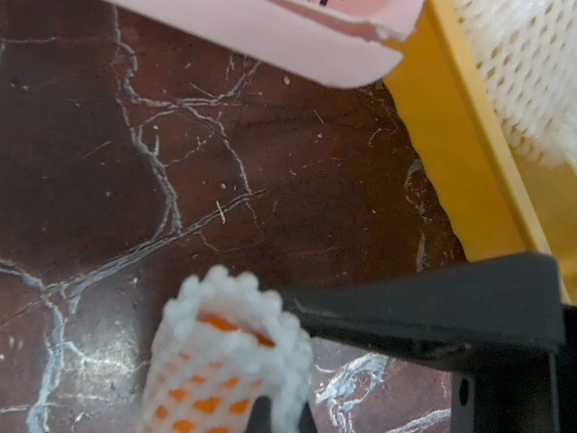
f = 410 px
The camera sees pixel <345, 394> at a depth of 20 cm.
The estimated depth of pixel <101, 49> from the camera is 14 cm.
The direct distance between pixel <556, 215> and pixel <345, 394> works out to 14 cm.
